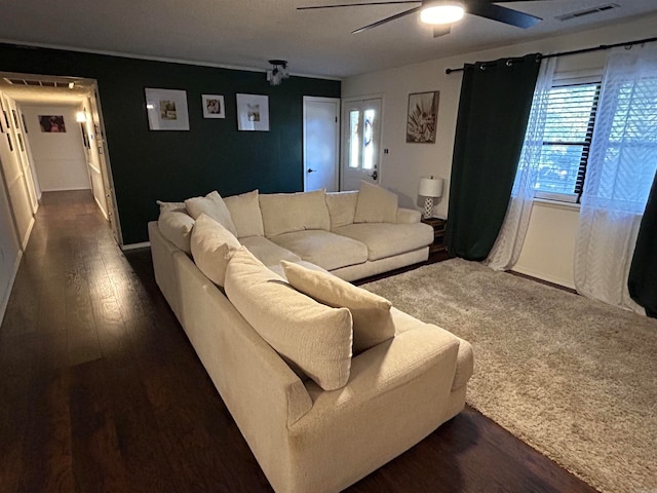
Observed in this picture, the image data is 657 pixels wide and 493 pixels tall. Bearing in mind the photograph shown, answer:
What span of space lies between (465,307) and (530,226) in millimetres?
1465

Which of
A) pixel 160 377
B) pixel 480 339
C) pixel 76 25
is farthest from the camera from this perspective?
pixel 76 25

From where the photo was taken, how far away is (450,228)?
4406 mm

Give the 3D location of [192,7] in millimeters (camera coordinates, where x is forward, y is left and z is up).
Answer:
(2643, 1010, 1772)

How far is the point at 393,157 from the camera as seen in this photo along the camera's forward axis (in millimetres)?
5285

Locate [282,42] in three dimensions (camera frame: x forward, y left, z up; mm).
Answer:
(3623, 465, 2074)

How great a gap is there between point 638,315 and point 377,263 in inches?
88.5

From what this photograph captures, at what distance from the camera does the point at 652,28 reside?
279cm

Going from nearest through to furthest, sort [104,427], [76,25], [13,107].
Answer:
1. [104,427]
2. [76,25]
3. [13,107]

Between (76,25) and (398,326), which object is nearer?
(398,326)

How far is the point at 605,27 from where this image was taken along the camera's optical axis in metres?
3.05

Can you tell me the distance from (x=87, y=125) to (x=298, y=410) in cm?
769

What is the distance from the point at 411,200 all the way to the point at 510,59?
2.12 metres

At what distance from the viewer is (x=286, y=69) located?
15.9 feet

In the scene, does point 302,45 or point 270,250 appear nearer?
point 270,250

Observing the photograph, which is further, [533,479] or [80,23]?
[80,23]

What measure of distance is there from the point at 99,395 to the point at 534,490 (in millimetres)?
2240

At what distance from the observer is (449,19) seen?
81.7 inches

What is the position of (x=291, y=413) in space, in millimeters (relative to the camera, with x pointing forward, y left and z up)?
(1181, 124, -553)

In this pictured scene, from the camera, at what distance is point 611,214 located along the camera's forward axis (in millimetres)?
3150

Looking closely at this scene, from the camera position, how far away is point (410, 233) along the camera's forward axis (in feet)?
12.8

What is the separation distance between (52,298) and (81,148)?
27.8 feet

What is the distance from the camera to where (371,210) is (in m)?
4.21
